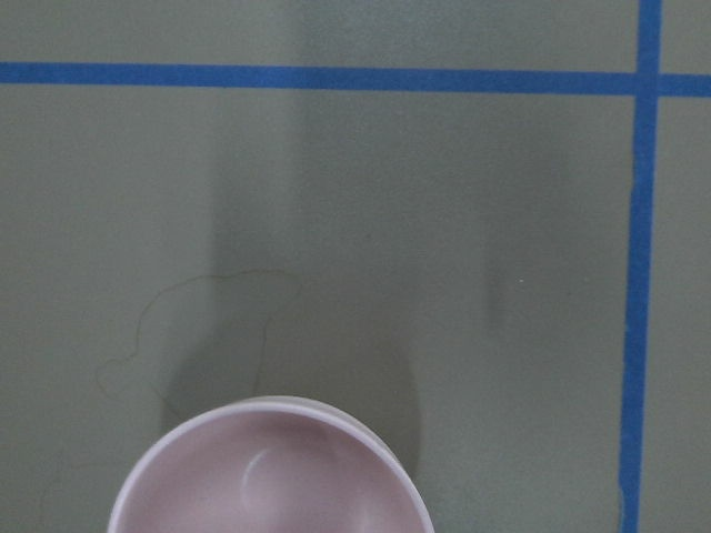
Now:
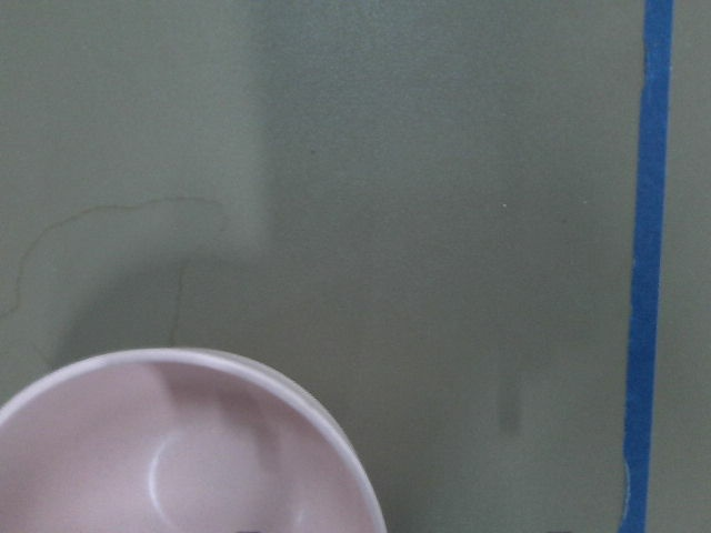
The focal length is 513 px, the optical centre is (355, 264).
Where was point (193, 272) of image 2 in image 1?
[274, 328]
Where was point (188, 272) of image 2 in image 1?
[269, 328]
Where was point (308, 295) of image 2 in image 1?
[363, 348]
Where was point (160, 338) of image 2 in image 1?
[247, 379]
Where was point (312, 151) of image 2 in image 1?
[368, 235]
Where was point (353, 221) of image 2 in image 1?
[400, 290]
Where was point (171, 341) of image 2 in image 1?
[255, 382]
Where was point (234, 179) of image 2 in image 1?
[307, 256]
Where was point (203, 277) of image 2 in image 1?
[281, 332]
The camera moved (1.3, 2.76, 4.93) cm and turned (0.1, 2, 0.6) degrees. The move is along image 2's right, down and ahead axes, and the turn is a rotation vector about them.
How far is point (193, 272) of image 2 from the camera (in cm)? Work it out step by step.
In image 1: (274, 328)
Lens distortion: small
Without the rotation = (274, 328) rotated by (-0.1, -2, -0.6) degrees = (256, 330)
Parallax in x = 256 - 193 = 63 px
Pixels from centre = 256 - 355 = -99 px
Depth = (focal length * move right - pixels from centre * move ahead) / parallax = (513 * 1.3 - (-99) * 4.93) / 63 = (666.9 - (-488.07)) / 63 = 1154.97 / 63 = 18.3 cm
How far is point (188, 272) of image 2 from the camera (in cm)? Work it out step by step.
In image 1: (269, 328)
Lens distortion: small
Without the rotation = (269, 328) rotated by (-0.1, -2, -0.6) degrees = (251, 330)
Parallax in x = 251 - 188 = 63 px
Pixels from centre = 251 - 355 = -104 px
Depth = (focal length * move right - pixels from centre * move ahead) / parallax = (513 * 1.3 - (-104) * 4.93) / 63 = (666.9 - (-512.72)) / 63 = 1179.62 / 63 = 18.7 cm
